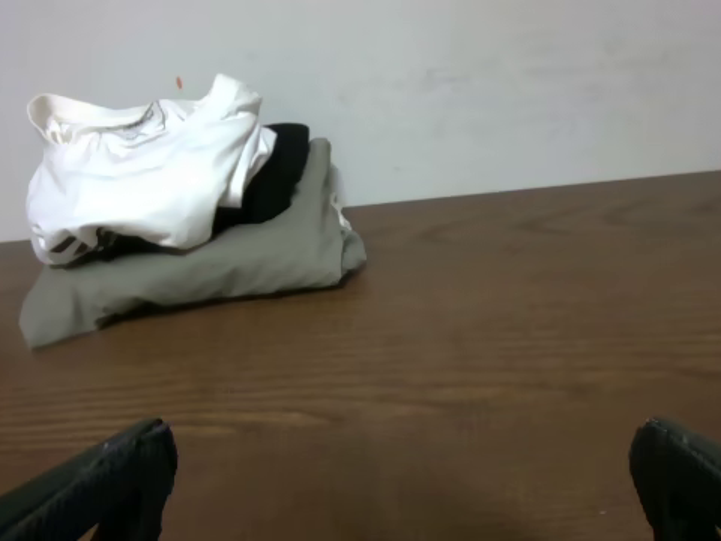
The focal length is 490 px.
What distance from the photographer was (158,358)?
41.2cm

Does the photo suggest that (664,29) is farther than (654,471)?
Yes

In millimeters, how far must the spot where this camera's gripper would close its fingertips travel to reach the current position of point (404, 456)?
215

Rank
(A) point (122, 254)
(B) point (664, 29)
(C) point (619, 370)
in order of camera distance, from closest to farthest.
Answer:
(C) point (619, 370)
(A) point (122, 254)
(B) point (664, 29)

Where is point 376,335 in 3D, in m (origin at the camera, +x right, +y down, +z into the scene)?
(0.014, 0.053, 0.397)

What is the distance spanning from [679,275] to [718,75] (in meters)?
0.30

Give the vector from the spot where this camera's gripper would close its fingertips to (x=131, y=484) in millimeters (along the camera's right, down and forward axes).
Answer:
(-46, 2, -10)

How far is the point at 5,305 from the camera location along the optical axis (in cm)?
52.4

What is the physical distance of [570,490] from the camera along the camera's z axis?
256 millimetres

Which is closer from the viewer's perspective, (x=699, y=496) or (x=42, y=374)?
(x=699, y=496)

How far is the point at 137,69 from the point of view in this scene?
55.9cm

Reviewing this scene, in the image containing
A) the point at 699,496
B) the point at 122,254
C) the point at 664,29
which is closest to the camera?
the point at 699,496

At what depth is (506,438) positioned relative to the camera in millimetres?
293

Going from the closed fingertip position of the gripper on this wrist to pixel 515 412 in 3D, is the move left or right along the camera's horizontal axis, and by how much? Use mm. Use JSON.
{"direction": "right", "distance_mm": 93}

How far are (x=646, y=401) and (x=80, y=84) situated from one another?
63.6 centimetres

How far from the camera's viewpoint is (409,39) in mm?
529

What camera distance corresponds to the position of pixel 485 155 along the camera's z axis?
58.8cm

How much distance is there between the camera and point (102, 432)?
34.9cm

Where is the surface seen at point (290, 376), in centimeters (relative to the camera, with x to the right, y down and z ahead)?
(-5.1, 7.9, 36.9)

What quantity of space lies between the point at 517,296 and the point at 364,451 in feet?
0.65

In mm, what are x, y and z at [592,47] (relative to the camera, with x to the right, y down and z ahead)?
(260, -251, 523)

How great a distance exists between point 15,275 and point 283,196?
34.1cm

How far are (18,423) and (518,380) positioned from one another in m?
0.36

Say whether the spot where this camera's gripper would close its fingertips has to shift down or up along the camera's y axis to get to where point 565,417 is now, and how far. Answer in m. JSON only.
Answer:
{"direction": "down", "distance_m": 0.059}

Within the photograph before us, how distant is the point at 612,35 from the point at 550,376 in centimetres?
41.1

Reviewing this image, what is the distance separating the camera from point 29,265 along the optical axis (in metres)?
0.60
